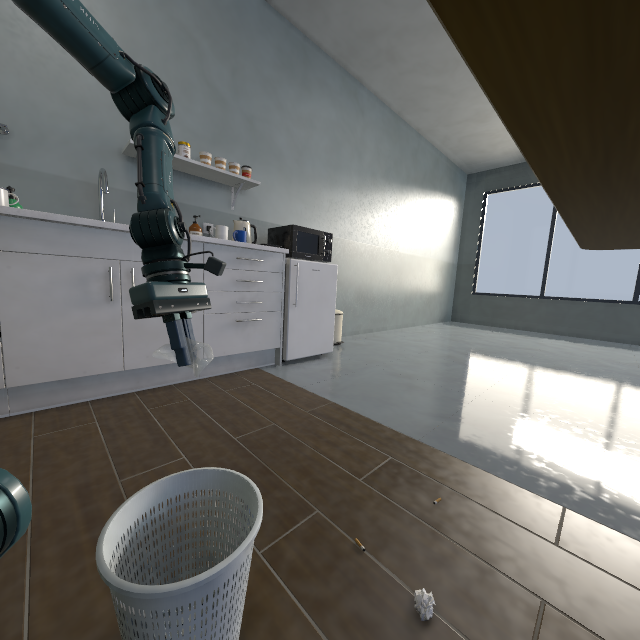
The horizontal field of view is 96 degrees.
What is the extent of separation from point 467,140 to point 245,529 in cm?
561.4

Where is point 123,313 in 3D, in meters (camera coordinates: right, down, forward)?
(-1.029, -0.034, 1.489)

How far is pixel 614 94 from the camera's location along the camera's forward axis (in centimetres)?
7.5

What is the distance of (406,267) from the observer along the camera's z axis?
455.8 centimetres

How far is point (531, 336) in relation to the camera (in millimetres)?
4557

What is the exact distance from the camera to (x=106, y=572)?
1.269 ft

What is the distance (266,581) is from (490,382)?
204.8 centimetres

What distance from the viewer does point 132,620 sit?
1.299ft

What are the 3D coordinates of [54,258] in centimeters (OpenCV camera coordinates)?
(-119.5, -27.7, 128.0)

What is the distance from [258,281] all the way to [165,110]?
4.778 feet

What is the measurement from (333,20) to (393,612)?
3819 mm

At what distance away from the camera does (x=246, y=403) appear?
1.552 m

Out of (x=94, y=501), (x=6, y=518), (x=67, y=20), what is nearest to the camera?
(x=6, y=518)

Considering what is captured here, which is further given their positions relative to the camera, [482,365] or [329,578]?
[482,365]

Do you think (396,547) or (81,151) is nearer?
(396,547)

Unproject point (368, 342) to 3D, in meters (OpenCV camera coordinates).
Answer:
(0.578, 0.268, 3.390)

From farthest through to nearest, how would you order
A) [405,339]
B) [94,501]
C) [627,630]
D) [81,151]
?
[405,339] → [81,151] → [94,501] → [627,630]

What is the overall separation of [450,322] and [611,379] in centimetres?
357.7

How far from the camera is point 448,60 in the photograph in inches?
114.84

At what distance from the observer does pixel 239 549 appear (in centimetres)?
43.0

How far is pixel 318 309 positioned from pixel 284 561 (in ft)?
6.177

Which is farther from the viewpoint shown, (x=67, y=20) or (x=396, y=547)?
(x=396, y=547)

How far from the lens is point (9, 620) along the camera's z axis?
0.545 m
